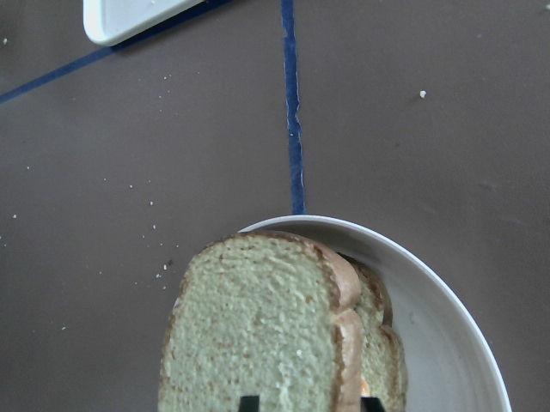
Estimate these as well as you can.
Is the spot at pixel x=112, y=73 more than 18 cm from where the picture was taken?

yes

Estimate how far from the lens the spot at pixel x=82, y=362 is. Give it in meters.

I'd estimate 0.347 m.

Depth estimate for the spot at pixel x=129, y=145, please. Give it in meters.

Roughly 0.339 m from the viewpoint.

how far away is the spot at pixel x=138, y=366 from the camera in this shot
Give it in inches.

I'd estimate 12.4 in.

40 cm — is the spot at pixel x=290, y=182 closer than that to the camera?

yes

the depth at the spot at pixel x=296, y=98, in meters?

Estimated at 0.264 m.

